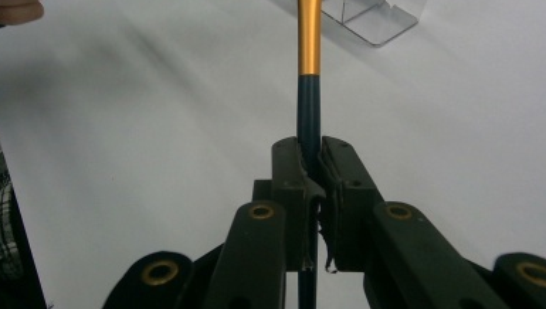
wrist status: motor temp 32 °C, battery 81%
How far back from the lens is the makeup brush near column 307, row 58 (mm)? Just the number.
86
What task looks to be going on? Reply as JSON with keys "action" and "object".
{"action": "holding or moving with gripper", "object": "thin dark teal and gold handle, likely a brush"}
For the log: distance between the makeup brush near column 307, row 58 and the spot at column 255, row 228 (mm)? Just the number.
50
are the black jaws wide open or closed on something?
closed on something
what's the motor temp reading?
32 °C
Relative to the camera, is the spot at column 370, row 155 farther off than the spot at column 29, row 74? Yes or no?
No.
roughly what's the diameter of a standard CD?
12 cm
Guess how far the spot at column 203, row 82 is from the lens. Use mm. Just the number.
256
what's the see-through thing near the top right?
clear plastic container
